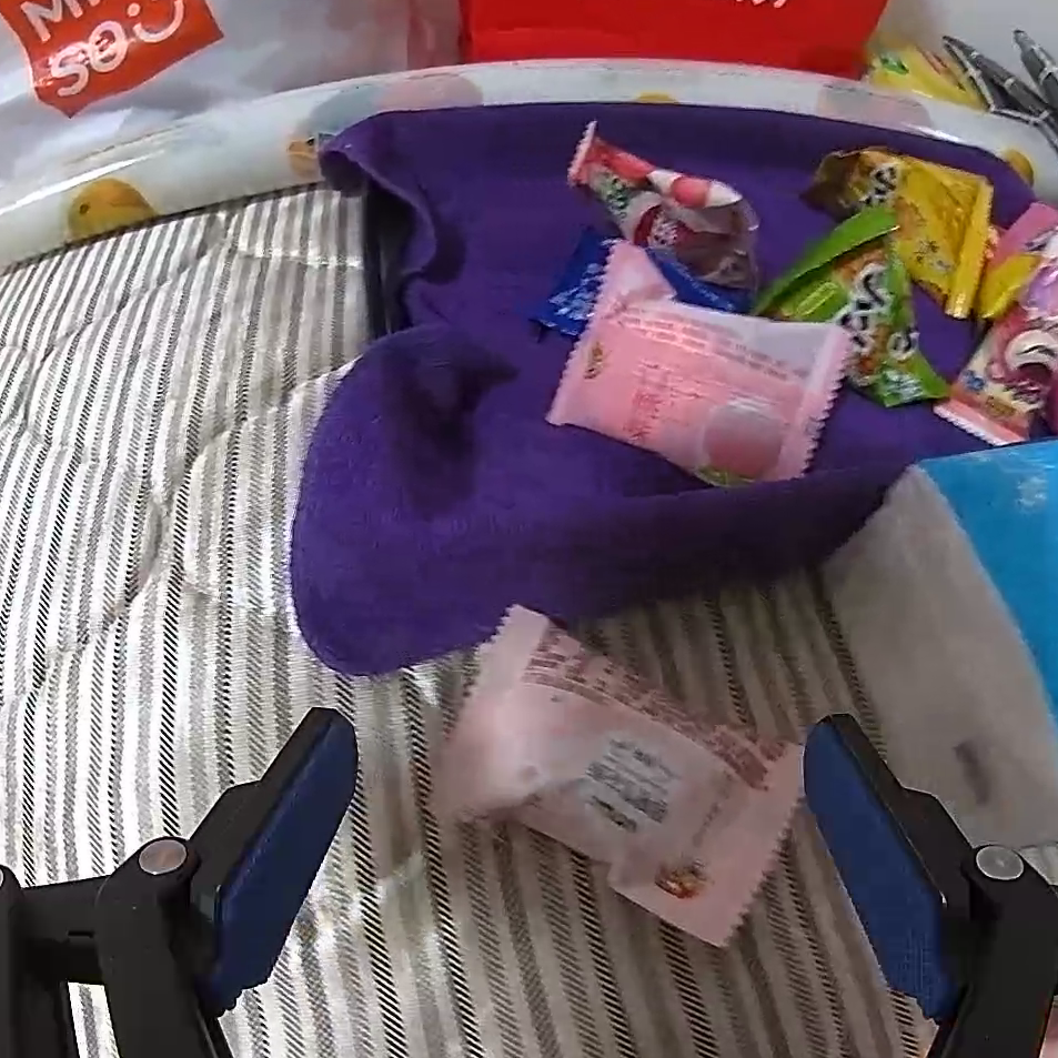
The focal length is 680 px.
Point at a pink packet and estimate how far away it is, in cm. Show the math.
Location: (731, 396)
Edges: (586, 331), (824, 422)
Size in the image = √((824 - 586)² + (422 - 331)²) = 255 px
Actual size ≈ 6.8 cm
Distance from the camera = focal length · actual size / size in the image = 680 · 6.8 / 255 = 18.1 cm
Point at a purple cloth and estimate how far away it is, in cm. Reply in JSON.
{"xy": [446, 507], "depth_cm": 14.5}
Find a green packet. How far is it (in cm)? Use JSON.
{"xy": [854, 282], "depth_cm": 17.8}
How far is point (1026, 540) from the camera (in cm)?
12.2
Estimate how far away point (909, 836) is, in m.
0.08
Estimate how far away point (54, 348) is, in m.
0.20
